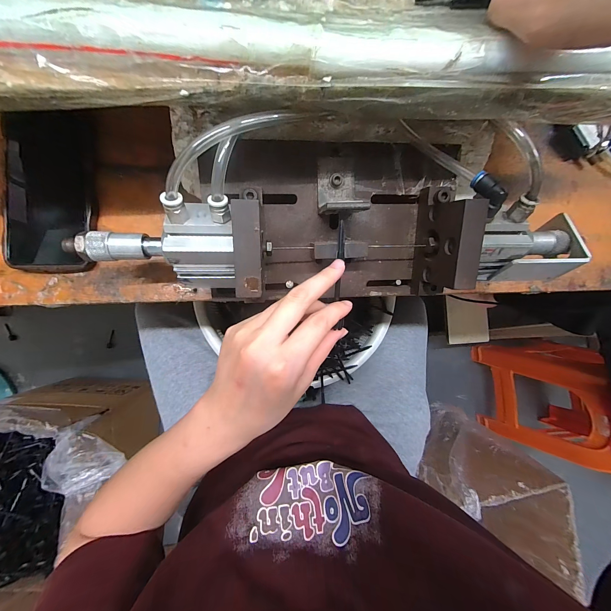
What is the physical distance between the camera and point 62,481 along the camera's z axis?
47.8cm

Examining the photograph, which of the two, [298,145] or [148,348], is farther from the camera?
[148,348]

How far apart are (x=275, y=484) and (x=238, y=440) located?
3.62 inches

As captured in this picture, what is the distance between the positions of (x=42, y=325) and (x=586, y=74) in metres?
1.334

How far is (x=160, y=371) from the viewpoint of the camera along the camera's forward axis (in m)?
0.433

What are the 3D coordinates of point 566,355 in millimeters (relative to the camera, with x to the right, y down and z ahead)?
(1034, 197, 1053)

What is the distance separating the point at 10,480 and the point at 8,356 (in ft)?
1.776

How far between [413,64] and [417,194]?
116mm

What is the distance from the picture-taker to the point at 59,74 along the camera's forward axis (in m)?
0.153

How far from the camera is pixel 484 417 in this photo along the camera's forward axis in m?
1.063

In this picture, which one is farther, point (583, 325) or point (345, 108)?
point (583, 325)

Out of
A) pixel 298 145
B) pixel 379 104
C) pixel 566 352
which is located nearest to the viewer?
pixel 379 104

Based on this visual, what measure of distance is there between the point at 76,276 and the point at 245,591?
1.038ft

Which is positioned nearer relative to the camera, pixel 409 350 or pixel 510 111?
pixel 510 111

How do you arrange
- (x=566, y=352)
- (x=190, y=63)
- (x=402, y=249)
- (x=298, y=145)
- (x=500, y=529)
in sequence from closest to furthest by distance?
(x=190, y=63) < (x=298, y=145) < (x=402, y=249) < (x=500, y=529) < (x=566, y=352)

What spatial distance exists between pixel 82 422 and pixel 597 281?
3.006 feet

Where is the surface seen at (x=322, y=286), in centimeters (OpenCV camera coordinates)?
(1.2, -1.4, 19.0)

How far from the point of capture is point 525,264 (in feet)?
0.773

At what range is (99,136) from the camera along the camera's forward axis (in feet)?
0.916

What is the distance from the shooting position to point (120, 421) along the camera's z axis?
677mm

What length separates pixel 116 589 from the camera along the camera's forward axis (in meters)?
0.184

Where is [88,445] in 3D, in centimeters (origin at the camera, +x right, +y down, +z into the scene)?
(-42.0, 27.1, 51.4)

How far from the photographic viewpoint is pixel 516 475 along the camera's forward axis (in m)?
0.632
